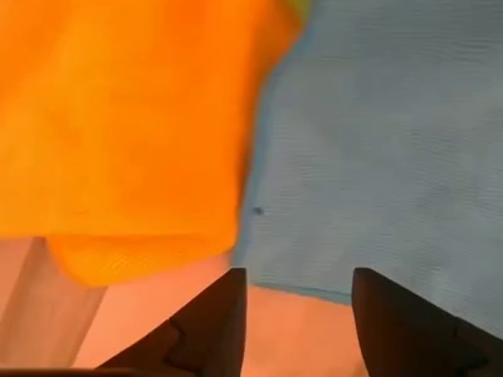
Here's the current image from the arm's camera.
How far should the hand move laterally to line up with the blue towel at pixel (464, 160)?
71 mm right.
Tell me the along-axis distance from the gripper's tips to the blue towel at pixel (464, 160).
Approximately 69 mm.
in gripper frame, up/down to the blue towel at pixel (464, 160)?
18 mm up.
